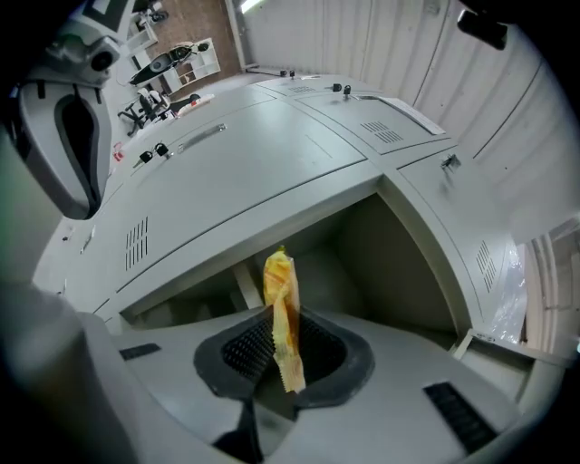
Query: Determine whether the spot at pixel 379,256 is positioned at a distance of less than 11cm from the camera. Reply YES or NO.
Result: NO.
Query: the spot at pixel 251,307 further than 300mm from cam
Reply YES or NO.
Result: NO.
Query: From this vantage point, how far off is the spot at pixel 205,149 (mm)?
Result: Close to 187mm.
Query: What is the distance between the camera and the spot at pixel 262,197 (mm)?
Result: 142mm.
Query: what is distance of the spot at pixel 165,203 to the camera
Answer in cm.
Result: 15.3cm or so.
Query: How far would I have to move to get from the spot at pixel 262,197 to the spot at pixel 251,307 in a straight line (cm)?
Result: Roughly 12.9cm in a straight line.
